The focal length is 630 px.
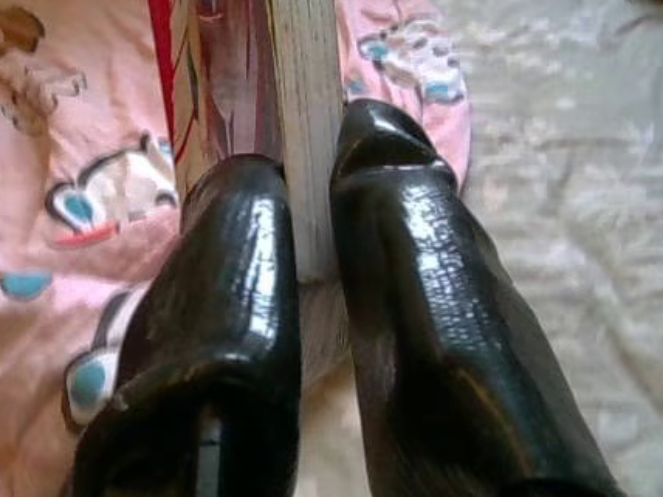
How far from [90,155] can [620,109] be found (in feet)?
1.921

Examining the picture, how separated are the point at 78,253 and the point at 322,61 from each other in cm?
44.9

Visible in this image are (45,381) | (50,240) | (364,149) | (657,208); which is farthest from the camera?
(657,208)

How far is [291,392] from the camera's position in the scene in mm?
71

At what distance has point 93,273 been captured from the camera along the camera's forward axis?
467 mm

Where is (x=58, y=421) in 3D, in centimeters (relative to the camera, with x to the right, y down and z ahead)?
(-16.7, 10.6, 37.1)

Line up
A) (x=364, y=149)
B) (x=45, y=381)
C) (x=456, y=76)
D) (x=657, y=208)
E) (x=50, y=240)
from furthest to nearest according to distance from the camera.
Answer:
(x=456, y=76) → (x=657, y=208) → (x=50, y=240) → (x=45, y=381) → (x=364, y=149)

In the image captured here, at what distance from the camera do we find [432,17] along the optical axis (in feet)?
2.797

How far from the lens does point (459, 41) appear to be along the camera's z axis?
831mm

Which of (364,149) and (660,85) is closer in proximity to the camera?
(364,149)

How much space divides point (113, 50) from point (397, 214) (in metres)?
0.815

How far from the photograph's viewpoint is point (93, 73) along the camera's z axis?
0.738m

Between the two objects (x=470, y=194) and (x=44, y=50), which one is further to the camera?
(x=44, y=50)

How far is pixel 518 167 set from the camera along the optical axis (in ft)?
2.115

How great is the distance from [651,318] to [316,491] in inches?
11.94

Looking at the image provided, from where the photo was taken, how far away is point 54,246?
19.41 inches

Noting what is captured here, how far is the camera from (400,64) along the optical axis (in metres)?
0.762

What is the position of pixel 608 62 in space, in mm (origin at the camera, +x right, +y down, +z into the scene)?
(344, -233, 787)

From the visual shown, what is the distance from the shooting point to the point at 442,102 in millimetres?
699

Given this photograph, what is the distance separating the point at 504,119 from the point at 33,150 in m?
0.511

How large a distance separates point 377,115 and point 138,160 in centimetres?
58.1

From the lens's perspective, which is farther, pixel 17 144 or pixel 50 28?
pixel 50 28

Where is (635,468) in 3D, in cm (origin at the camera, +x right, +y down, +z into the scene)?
(19.9, 14.4, 42.0)
